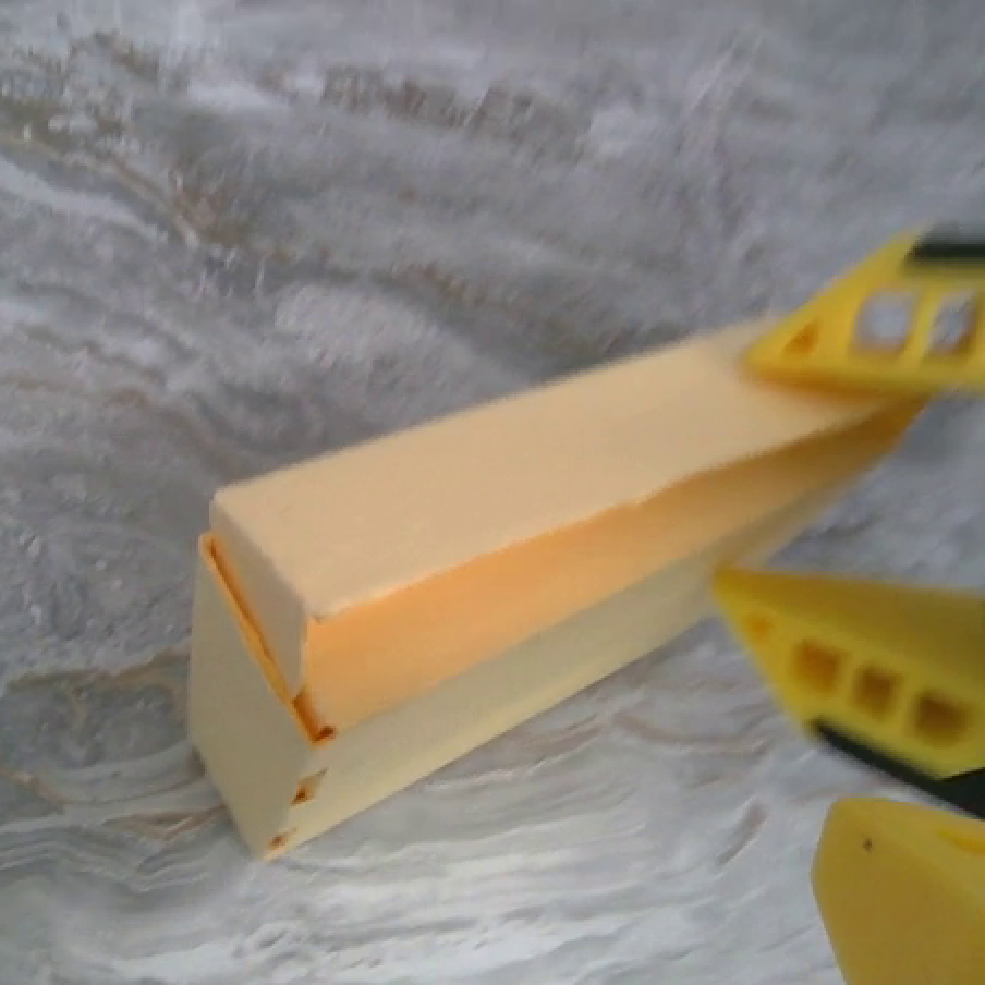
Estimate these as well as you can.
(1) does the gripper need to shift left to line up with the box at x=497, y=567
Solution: no
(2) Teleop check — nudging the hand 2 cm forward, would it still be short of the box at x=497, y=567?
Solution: yes
